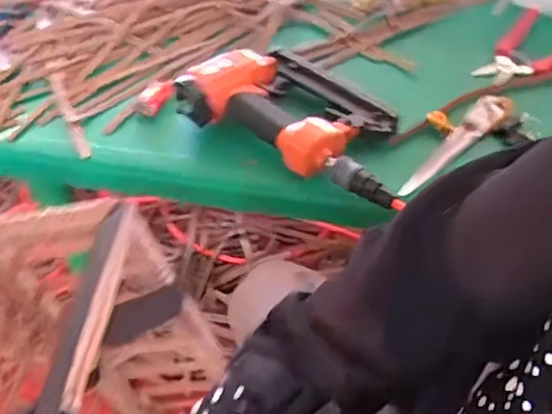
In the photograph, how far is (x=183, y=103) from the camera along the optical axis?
70.2 centimetres

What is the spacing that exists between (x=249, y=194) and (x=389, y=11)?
0.32m

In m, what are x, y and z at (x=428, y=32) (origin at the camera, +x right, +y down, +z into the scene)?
(0.187, -0.213, 0.766)

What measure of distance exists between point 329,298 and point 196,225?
2.976 feet

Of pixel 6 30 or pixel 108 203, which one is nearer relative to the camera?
pixel 108 203

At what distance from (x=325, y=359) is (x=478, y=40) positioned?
1.951 ft

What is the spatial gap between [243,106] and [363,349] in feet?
1.31

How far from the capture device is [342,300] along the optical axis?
342mm

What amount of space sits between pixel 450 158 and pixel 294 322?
34.6 cm

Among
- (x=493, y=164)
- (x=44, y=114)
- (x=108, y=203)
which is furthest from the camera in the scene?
(x=44, y=114)

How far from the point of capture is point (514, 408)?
283mm

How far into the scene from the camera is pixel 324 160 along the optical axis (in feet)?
2.08

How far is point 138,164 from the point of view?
27.67 inches

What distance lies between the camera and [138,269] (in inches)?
18.17

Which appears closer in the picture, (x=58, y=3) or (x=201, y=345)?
(x=201, y=345)

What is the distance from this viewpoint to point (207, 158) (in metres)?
0.69

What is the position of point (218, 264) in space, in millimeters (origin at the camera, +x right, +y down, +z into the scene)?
(-107, 108, 1168)

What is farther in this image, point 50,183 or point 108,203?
point 50,183

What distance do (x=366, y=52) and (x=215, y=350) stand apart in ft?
1.44

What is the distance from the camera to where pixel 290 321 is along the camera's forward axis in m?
0.36

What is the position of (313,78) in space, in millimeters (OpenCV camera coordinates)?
(43, -146, 708)

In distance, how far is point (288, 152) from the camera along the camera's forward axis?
65.0 cm

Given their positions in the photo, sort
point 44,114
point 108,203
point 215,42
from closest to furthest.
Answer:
point 108,203, point 44,114, point 215,42
